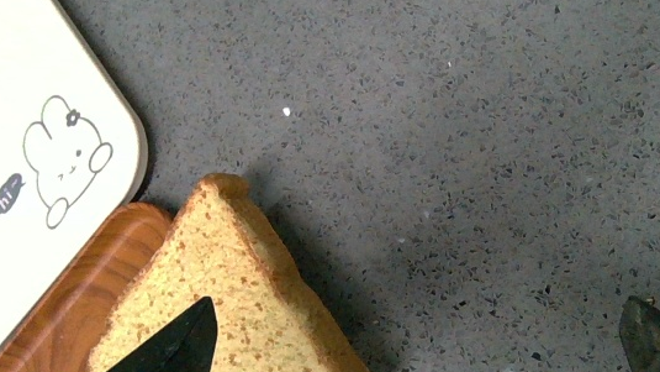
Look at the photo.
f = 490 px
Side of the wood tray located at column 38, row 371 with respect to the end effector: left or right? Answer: left
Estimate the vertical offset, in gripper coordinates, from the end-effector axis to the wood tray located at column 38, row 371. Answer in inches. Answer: down: 6.3 in
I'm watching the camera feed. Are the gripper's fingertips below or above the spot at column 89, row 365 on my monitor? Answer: above
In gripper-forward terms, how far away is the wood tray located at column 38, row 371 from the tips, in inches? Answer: approx. 4.7 in
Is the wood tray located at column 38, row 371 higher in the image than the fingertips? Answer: no
